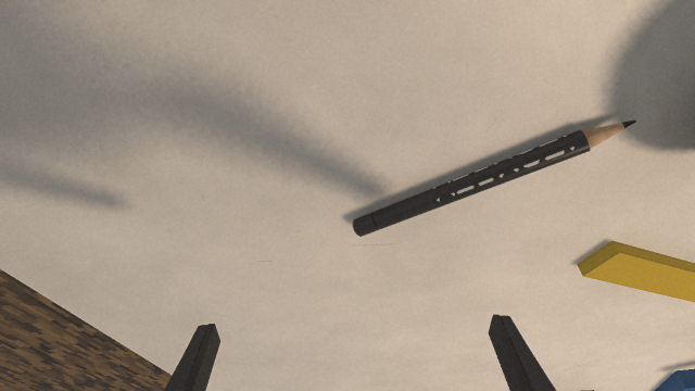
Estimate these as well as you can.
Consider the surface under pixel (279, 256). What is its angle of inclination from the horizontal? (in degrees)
0 deg
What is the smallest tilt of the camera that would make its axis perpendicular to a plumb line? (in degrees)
43 deg
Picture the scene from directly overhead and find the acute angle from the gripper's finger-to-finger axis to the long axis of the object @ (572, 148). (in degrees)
29 deg
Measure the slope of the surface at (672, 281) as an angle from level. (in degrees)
0 deg
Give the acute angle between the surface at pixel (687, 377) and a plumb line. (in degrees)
0 deg
